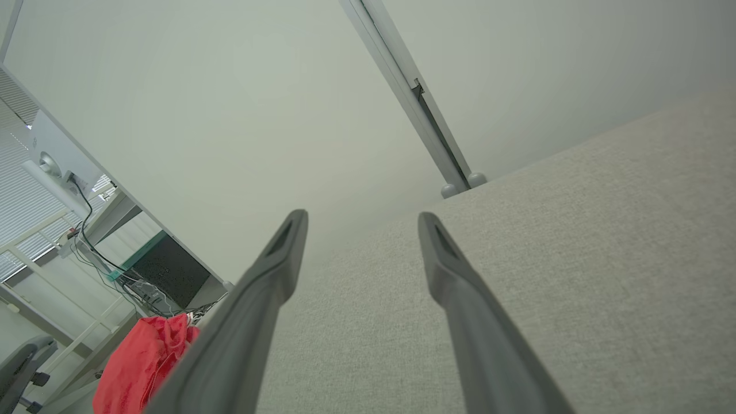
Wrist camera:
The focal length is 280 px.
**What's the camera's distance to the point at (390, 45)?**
56.0cm.

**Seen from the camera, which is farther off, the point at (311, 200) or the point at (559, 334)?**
The point at (311, 200).

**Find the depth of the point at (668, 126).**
27.2cm.

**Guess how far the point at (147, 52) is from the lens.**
67.2cm.

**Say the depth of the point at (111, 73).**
72.4cm.

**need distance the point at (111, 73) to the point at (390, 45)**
75.5cm.

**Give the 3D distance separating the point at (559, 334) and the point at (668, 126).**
26.7cm.

